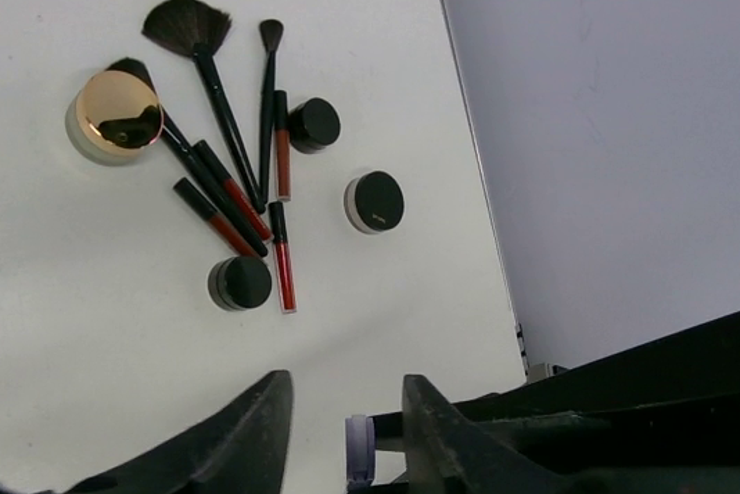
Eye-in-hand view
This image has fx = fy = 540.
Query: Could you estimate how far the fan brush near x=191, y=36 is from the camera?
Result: 45.1 centimeters
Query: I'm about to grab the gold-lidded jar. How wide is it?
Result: 6.8 centimeters
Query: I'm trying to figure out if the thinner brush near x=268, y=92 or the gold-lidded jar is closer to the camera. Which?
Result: The gold-lidded jar
